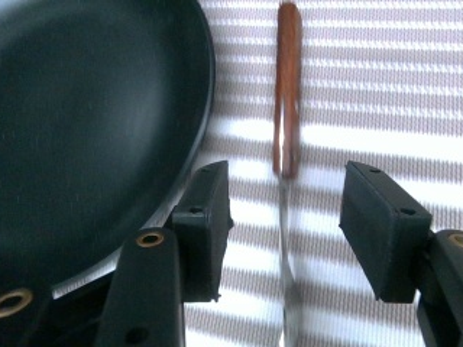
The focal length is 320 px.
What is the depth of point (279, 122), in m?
0.166
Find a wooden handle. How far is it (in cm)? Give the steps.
Pixel: (288, 18)
Edge pixels: (274, 90), (298, 91)
Apparent size = √((298 − 274)² + (91 − 90)²) = 24 px
Actual size ≈ 1.2 cm
Distance from the camera = focal length × actual size / apparent size = 320 × 1.2 / 24 = 16.0 cm
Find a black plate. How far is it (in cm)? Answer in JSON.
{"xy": [83, 75], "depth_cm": 19.7}
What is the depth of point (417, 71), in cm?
16.4
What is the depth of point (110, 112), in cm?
18.6
